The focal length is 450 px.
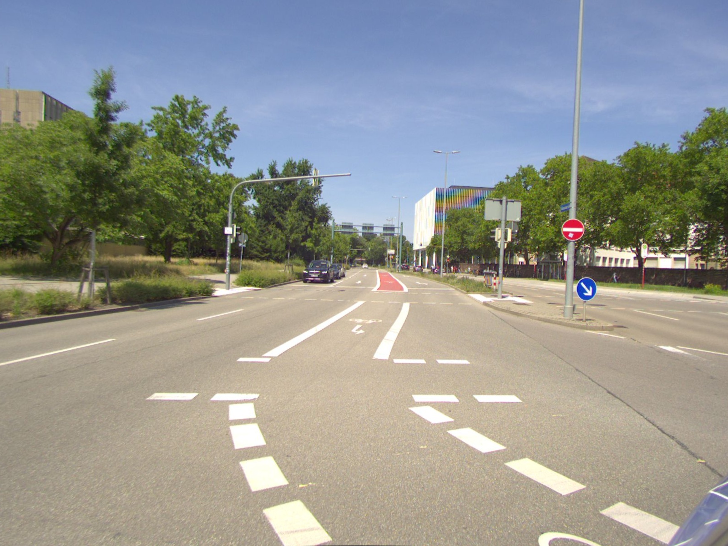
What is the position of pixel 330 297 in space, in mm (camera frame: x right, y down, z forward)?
(-1449, 1013, 19658)

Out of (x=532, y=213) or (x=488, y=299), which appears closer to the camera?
(x=488, y=299)

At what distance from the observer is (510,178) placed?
259 feet

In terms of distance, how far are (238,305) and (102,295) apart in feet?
14.0

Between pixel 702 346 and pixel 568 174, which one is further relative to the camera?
pixel 568 174

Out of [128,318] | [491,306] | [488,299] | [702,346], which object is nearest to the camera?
[702,346]

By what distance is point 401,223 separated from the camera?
2765 inches

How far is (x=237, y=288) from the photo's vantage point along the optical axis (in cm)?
2327

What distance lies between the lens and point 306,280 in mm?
32857

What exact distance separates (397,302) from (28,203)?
15858 millimetres

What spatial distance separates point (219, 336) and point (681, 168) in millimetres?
57211

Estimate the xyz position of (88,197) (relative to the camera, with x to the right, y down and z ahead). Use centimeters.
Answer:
(-785, -207, 1277)

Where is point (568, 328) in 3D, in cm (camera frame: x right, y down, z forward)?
(496, 130, 1103)

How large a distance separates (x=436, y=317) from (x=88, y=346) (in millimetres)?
8650

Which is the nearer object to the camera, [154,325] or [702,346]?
[702,346]

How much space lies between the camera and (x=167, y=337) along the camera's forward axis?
346 inches

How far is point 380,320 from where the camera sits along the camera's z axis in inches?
475

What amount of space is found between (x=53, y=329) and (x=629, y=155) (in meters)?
62.0

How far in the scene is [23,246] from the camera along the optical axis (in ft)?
91.7

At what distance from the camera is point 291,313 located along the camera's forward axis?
13.2 m

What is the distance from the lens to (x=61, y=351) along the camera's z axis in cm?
736

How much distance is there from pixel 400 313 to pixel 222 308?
560 centimetres

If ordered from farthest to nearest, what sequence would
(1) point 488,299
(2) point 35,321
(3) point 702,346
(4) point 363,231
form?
(4) point 363,231, (1) point 488,299, (2) point 35,321, (3) point 702,346
